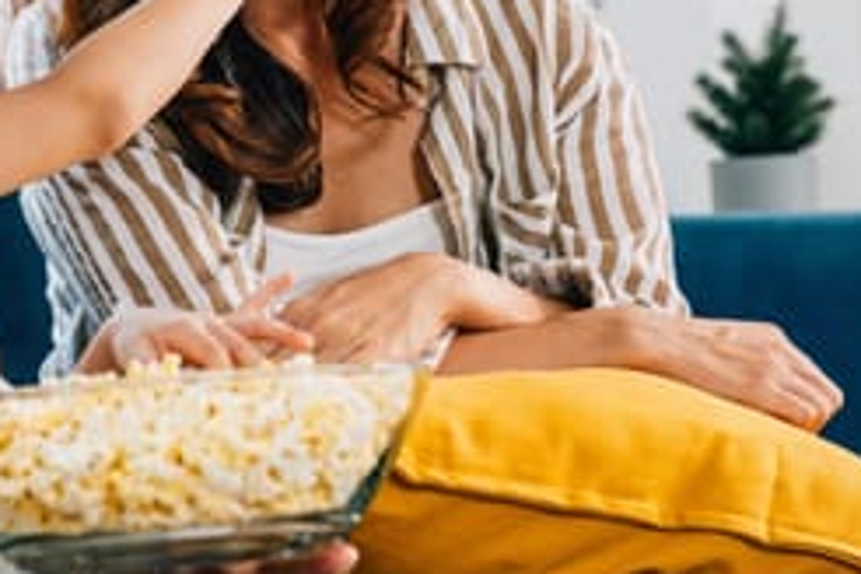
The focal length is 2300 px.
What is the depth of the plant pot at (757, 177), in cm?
298.4
